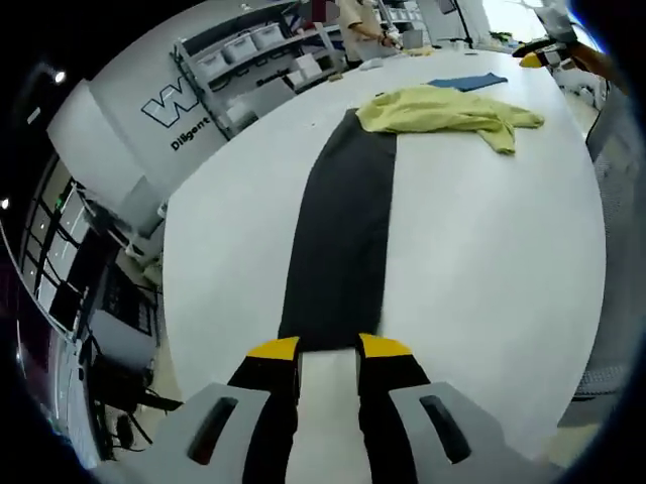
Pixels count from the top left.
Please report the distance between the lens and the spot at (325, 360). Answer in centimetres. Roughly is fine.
Around 16 cm.
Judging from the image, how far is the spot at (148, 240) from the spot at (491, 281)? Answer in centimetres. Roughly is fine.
Roughly 243 cm in a straight line.
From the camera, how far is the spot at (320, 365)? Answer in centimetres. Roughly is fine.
16 cm from the camera.
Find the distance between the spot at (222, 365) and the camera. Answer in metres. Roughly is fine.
Its depth is about 0.19 m.
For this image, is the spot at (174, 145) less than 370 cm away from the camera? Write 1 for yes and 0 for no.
1
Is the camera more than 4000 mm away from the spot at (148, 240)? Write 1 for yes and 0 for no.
0
